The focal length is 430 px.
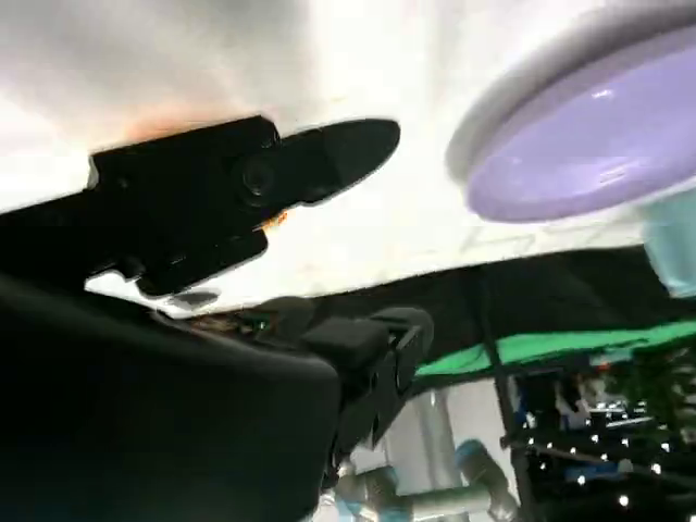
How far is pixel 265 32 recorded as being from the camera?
6.75 inches

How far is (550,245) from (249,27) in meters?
0.491

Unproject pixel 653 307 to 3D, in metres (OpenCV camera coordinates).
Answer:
(0.633, 0.088, 0.877)

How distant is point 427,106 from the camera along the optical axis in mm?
236

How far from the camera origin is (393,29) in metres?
0.182

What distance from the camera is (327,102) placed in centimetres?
22.0

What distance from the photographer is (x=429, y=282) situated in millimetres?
935

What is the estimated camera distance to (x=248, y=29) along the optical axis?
0.555ft

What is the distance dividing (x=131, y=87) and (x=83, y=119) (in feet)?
0.113

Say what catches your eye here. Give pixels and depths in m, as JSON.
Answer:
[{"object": "plate", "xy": [588, 153], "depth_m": 0.307}]

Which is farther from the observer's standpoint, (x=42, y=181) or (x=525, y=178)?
(x=525, y=178)

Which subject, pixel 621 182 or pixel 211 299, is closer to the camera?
pixel 621 182

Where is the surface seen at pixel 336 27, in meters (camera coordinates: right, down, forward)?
(-0.005, -0.099, 0.176)

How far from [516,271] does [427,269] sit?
43.7 centimetres

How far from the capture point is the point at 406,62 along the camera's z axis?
202 mm

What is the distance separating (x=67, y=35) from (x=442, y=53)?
0.156 m

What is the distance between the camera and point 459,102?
0.779 ft

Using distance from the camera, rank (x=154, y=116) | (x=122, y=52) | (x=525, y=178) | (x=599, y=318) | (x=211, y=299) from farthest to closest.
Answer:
(x=599, y=318)
(x=211, y=299)
(x=525, y=178)
(x=154, y=116)
(x=122, y=52)
